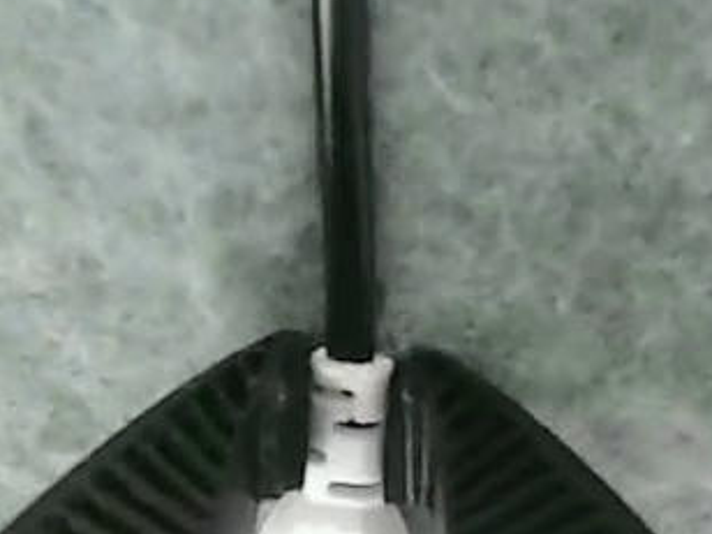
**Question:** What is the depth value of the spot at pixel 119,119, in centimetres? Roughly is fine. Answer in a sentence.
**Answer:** The spot at pixel 119,119 is at a depth of 11 centimetres.

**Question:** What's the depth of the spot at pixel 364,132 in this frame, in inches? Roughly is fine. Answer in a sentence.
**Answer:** The distance between the lens and the spot at pixel 364,132 is 4 inches.

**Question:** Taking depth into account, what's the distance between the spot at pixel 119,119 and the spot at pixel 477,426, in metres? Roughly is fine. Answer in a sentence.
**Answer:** The vector from the spot at pixel 119,119 to the spot at pixel 477,426 has a length of 0.05 metres.

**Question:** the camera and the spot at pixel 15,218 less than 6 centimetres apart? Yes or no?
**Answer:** no

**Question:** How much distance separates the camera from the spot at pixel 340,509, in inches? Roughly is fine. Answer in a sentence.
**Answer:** The camera sees the spot at pixel 340,509 at a depth of 5 inches.

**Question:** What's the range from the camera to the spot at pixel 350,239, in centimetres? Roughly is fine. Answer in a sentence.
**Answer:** The spot at pixel 350,239 appears at a camera distance of 11 centimetres.

